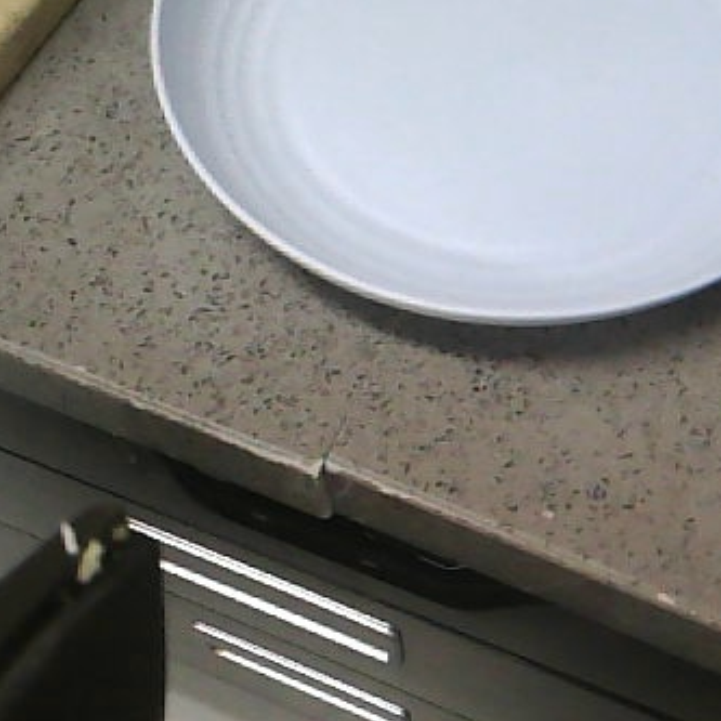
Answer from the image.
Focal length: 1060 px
Query: How much lateral travel brings the tool tip in line with the plate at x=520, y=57, in mm?
Result: 24 mm to the right.
Query: Measured only along the gripper's pointing direction, how far away from the fingertips is the plate, in mm?
Result: 268 mm.
